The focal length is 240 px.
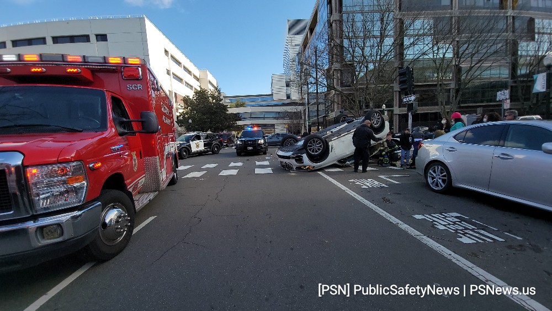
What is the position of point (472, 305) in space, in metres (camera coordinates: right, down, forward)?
(1.72, 1.31, 2.12)

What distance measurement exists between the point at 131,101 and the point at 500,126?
716 centimetres

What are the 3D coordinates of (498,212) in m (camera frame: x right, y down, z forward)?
(3.95, 1.01, 4.30)

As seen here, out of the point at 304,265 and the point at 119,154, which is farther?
the point at 119,154

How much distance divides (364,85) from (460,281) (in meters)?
22.3

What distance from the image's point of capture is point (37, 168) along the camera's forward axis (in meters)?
2.21

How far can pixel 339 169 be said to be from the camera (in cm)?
941

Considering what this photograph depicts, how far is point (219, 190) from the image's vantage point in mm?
6816

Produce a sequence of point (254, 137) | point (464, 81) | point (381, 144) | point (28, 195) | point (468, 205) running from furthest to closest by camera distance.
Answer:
point (464, 81) → point (254, 137) → point (381, 144) → point (468, 205) → point (28, 195)

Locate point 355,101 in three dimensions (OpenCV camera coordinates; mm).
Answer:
(7081, -4754, 21547)

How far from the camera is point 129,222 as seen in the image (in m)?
3.35

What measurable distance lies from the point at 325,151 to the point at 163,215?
5.88 metres

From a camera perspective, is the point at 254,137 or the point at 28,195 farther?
the point at 254,137

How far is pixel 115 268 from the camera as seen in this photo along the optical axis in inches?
113

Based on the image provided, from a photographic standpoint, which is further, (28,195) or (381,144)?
(381,144)

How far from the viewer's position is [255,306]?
2188 millimetres

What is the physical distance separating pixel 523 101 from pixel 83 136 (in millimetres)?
44746

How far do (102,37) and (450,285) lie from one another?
48208mm

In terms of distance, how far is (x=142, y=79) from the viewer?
4.85 metres

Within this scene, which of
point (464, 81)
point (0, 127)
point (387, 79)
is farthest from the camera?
point (464, 81)

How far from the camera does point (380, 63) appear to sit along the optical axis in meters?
19.6

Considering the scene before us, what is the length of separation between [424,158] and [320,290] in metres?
4.94

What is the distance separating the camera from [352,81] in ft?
69.4
